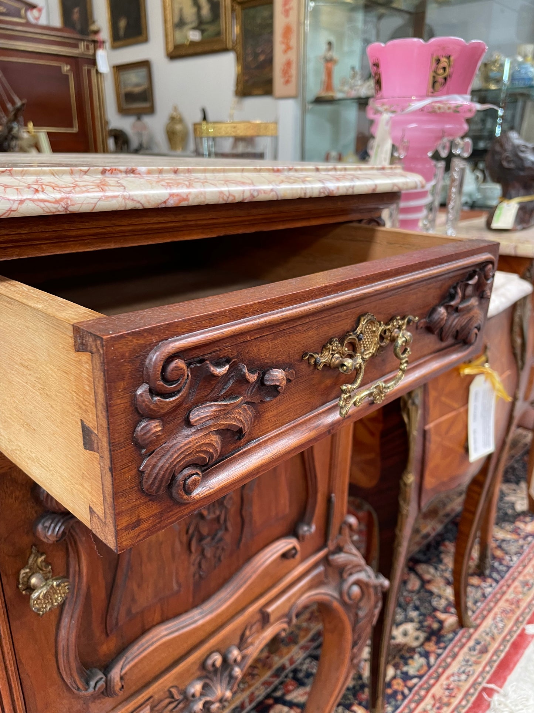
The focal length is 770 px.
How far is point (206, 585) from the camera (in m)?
0.737
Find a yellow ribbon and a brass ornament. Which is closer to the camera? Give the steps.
Yellow ribbon: at (487, 372), depth ≈ 91.5 cm
Brass ornament: at (362, 353), depth ≈ 63.2 cm
Depths: 63.2 < 91.5
Closer: brass ornament
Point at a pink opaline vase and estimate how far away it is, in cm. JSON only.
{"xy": [421, 101], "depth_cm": 99.5}
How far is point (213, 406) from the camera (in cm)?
54.2
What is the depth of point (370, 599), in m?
0.906
